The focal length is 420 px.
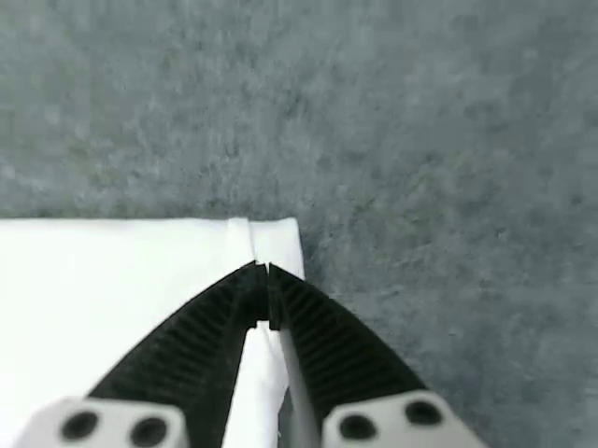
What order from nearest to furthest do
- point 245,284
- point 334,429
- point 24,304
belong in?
point 334,429, point 245,284, point 24,304

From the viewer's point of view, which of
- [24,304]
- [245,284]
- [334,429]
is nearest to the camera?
[334,429]

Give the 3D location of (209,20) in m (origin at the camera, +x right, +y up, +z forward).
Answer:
(-0.034, 0.080, 0.172)

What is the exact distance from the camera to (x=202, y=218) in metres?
0.174

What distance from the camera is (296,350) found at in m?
0.095

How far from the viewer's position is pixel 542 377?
0.613 feet

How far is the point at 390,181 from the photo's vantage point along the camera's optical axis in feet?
0.589

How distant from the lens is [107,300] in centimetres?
17.1

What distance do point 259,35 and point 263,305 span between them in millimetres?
112

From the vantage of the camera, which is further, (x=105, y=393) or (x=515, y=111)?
(x=515, y=111)

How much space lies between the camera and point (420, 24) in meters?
0.178

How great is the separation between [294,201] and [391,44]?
0.252ft

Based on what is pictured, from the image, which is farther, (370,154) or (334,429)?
(370,154)

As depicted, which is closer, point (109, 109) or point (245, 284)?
point (245, 284)

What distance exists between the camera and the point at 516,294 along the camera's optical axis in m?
0.186

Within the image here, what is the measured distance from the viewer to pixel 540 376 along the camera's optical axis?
7.35 inches

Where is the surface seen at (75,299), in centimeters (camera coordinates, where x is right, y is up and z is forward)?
(-8.7, -3.2, 17.0)

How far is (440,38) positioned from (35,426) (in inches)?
7.35

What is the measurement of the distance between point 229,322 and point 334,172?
92mm

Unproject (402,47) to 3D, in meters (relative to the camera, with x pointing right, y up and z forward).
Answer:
(0.045, 0.072, 0.178)

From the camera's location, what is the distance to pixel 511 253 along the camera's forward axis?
0.185 meters

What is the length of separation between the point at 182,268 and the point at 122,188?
0.132 ft

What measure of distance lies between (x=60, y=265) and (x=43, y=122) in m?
0.057
